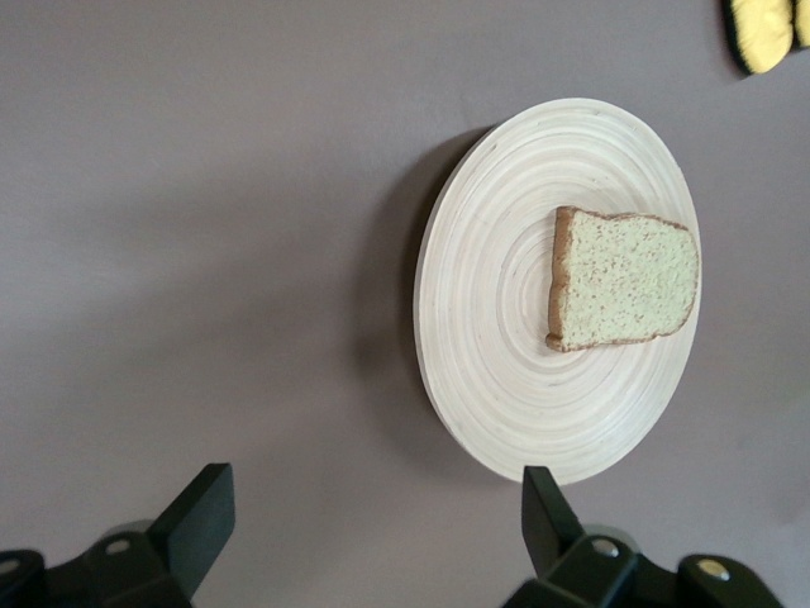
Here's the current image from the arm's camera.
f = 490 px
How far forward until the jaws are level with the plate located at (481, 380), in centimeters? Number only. 20.6
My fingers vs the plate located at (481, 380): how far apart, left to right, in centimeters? right by 6.5
